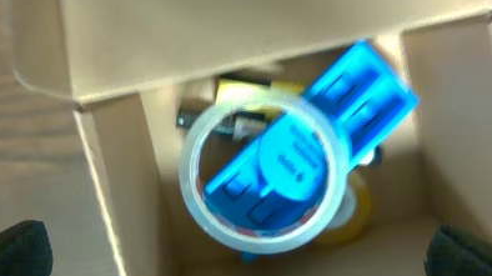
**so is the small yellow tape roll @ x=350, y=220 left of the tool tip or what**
nope

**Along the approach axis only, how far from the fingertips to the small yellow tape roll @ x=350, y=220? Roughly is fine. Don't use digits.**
thirteen centimetres

